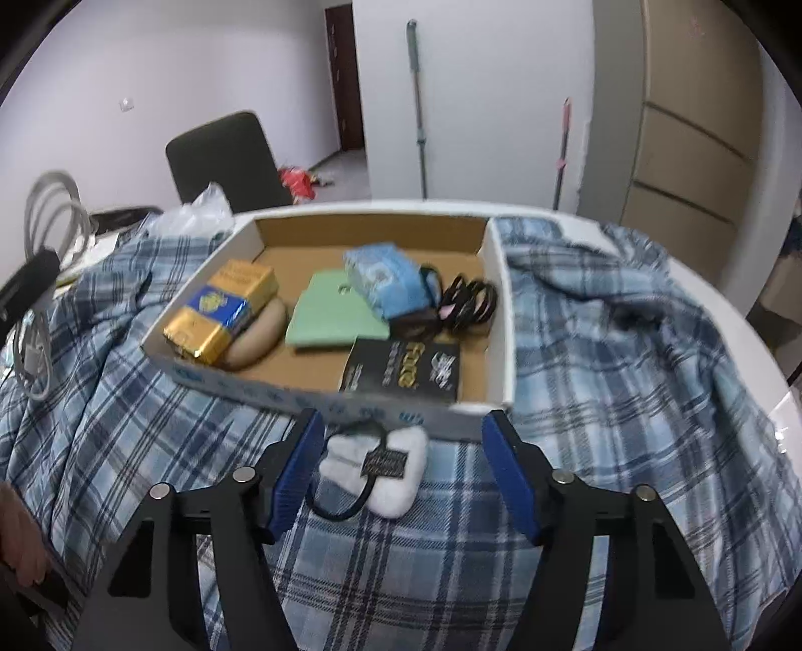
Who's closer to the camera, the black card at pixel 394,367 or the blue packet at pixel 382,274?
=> The black card
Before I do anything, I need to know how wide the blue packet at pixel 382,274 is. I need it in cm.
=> 4.3 centimetres
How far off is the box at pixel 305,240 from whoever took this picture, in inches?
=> 11.6 inches
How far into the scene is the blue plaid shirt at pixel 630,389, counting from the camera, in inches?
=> 6.5 inches
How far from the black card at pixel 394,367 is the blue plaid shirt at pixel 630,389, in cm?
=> 16.2 centimetres
